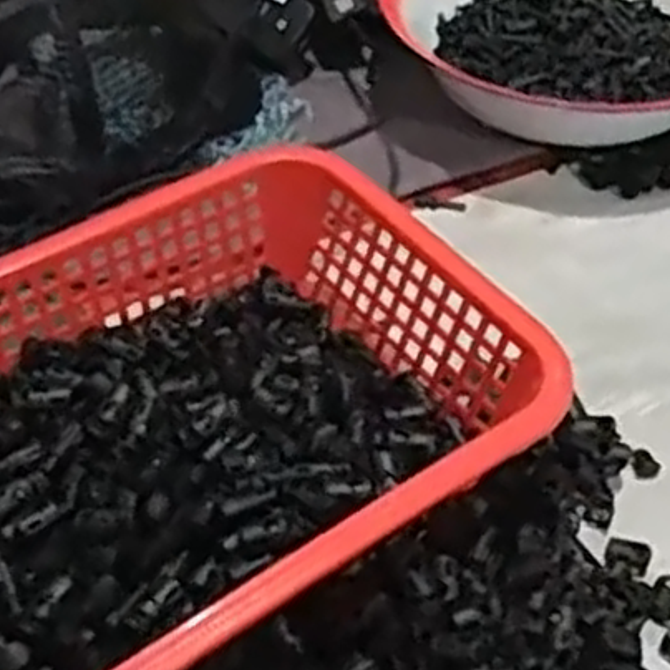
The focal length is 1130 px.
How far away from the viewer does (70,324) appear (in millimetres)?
551

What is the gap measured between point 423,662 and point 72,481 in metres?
0.172

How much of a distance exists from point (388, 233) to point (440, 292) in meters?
0.043

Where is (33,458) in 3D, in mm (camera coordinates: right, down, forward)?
(-135, 55, 502)

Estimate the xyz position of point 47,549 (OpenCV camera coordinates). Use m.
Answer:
(-0.123, 0.092, 0.480)

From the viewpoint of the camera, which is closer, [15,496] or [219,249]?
[15,496]

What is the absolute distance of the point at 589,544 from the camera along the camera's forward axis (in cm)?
53.5

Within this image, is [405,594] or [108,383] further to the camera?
[108,383]

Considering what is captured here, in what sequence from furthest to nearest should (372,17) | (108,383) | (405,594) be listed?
1. (372,17)
2. (108,383)
3. (405,594)

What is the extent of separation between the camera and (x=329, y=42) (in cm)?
77.8

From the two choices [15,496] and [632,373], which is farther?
[632,373]

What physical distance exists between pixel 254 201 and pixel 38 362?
0.460 feet

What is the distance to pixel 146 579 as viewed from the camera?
474 mm

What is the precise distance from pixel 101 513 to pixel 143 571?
0.111 ft

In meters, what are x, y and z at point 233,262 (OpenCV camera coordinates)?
(-0.055, -0.039, 0.607)

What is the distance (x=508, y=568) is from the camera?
1.607ft

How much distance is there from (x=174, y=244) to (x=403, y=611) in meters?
0.223

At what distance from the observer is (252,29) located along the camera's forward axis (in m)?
0.740

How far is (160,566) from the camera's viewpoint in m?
0.479

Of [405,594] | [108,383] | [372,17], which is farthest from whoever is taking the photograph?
[372,17]

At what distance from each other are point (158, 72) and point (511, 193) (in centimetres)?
23.1

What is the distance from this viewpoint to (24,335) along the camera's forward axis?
1.761 ft

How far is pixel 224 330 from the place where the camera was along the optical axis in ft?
1.864
